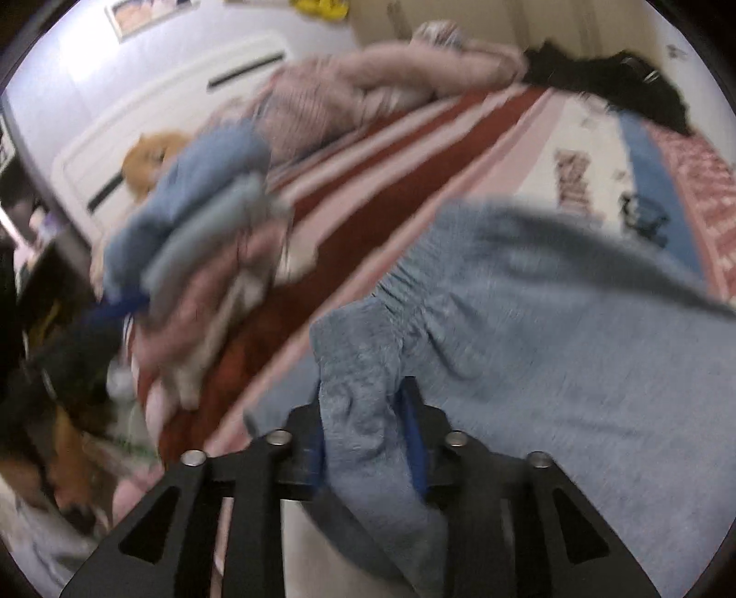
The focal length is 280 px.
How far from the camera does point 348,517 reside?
9.9cm

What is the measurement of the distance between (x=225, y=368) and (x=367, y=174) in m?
0.309

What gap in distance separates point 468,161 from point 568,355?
0.952ft

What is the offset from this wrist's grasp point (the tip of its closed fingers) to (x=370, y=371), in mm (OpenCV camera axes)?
(3, -13, -14)

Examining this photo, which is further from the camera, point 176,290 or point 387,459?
point 176,290

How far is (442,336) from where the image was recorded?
14.3 centimetres

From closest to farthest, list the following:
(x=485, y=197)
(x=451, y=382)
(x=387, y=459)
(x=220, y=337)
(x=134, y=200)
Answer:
(x=387, y=459), (x=451, y=382), (x=220, y=337), (x=485, y=197), (x=134, y=200)

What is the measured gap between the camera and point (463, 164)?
30.4cm

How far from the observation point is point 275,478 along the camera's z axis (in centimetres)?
6.4

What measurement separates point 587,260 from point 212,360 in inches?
11.26

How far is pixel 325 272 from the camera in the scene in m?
0.245

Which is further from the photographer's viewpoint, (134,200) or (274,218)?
(134,200)

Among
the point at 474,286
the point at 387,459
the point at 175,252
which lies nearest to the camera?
the point at 387,459

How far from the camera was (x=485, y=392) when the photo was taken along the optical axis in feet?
0.399

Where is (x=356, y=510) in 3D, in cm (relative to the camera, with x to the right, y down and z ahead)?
(-0.2, 7.8, 9.3)

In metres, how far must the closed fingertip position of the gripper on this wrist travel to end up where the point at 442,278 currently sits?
0.081

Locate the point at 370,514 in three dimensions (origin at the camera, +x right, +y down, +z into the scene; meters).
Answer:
(0.004, 0.079, 0.091)

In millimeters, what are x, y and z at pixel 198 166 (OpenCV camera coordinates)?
(-136, -122, 185)

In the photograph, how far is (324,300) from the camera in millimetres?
222

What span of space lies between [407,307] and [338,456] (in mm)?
87

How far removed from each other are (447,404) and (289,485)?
3.31 inches

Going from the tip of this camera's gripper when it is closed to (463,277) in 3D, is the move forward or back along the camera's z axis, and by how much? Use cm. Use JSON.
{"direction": "forward", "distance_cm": 3.0}

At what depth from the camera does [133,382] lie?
295 millimetres

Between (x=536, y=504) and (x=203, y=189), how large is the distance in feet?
0.859

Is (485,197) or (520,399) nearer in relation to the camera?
(520,399)

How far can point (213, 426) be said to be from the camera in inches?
7.28

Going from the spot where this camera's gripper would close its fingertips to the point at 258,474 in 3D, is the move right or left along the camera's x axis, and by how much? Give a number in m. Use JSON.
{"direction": "left", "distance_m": 0.028}
